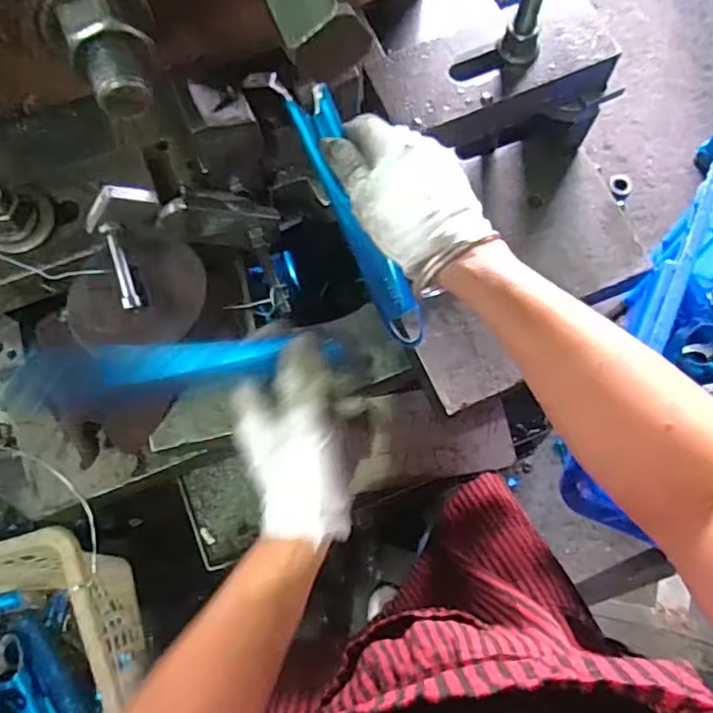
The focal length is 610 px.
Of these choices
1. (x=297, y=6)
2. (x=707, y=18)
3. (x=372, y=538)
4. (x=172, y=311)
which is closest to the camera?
(x=297, y=6)

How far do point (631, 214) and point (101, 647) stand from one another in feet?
4.856

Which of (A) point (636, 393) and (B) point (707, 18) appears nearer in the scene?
(A) point (636, 393)

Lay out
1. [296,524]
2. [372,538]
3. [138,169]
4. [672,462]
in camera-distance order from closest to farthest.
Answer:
1. [672,462]
2. [296,524]
3. [138,169]
4. [372,538]

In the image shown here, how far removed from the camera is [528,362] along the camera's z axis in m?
0.349

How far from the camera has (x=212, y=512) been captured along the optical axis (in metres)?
0.613

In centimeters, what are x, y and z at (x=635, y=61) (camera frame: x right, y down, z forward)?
(73.9, -78.4, 162.2)

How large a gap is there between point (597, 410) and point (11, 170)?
662 millimetres

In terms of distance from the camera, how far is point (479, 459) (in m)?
0.625

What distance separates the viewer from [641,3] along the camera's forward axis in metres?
1.700

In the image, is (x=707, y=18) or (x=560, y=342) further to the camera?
(x=707, y=18)

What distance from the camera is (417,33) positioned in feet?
2.324

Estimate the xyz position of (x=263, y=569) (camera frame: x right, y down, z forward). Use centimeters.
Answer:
(-5.4, 12.3, 35.2)

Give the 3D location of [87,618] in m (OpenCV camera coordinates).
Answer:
(-0.202, 0.196, 0.455)

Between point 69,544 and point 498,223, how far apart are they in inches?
18.80

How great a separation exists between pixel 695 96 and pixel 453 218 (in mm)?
1516

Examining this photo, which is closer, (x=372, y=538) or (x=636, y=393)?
(x=636, y=393)

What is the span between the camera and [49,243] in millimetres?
463

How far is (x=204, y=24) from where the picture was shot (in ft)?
0.802

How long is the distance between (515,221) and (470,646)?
387 millimetres

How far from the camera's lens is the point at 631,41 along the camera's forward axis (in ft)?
5.435

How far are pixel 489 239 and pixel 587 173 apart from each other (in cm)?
32.1

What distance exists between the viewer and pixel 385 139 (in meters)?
0.370
